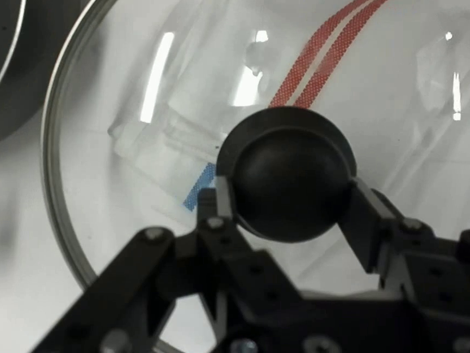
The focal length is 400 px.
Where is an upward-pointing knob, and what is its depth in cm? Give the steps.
Position in the image: (293, 173)
Opposite edges: (260, 111), (319, 235)
Size in the image = sqrt((319 - 260)**2 + (235 - 111)**2) = 137 px
Real size ~ 5.7 cm
Distance from the camera = focal length * real size / size in the image = 400 * 5.7 / 137 = 16.6 cm
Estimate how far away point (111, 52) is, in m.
0.299
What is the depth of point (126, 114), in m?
0.303
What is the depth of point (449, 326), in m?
0.077
